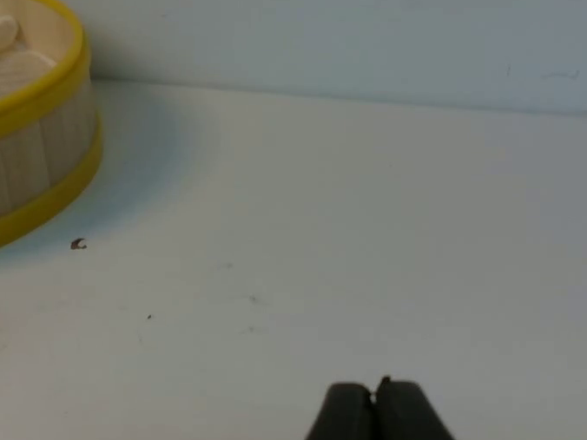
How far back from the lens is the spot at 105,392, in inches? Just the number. 12.7
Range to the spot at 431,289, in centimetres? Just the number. 37.4
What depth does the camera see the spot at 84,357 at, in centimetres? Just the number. 34.2
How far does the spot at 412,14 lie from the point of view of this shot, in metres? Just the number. 0.521
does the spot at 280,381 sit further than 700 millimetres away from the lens no
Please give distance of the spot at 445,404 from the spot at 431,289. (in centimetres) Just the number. 7.5
